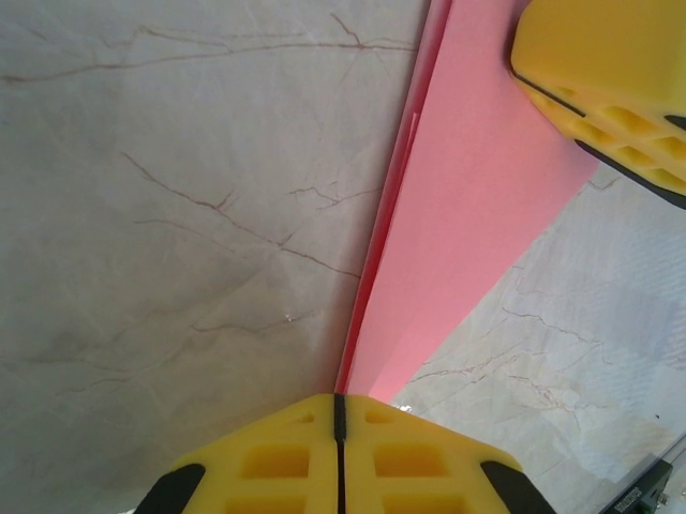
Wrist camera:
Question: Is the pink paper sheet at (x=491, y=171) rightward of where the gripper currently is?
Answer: yes

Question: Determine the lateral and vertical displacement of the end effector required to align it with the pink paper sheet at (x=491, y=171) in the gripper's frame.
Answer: Go 40 mm to the right and 45 mm up.

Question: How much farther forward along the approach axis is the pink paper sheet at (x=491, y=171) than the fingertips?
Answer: I'd say 41 mm.

